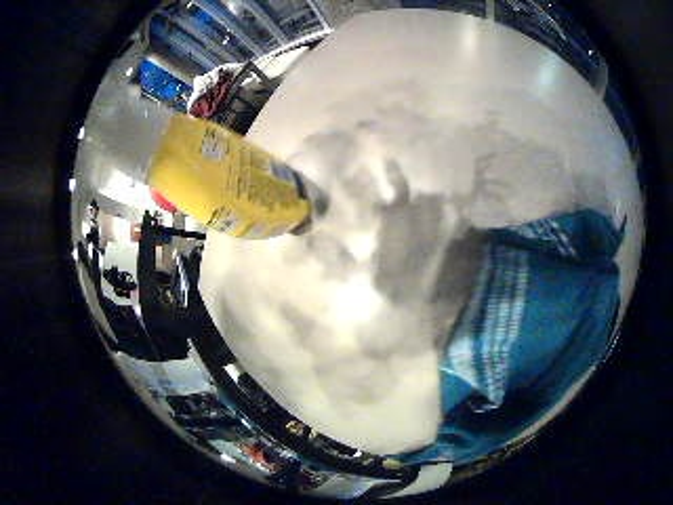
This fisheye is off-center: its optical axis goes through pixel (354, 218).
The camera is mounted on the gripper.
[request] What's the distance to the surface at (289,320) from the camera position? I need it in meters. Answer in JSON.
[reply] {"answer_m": 0.158}
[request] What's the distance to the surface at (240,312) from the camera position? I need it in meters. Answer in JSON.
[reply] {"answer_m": 0.192}
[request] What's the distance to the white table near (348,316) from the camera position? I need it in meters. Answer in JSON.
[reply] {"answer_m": 0.135}
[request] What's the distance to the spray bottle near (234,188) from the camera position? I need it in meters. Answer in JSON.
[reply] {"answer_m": 0.089}
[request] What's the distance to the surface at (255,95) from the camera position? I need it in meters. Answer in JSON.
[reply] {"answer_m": 1.732}
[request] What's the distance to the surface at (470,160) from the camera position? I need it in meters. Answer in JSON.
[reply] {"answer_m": 0.123}
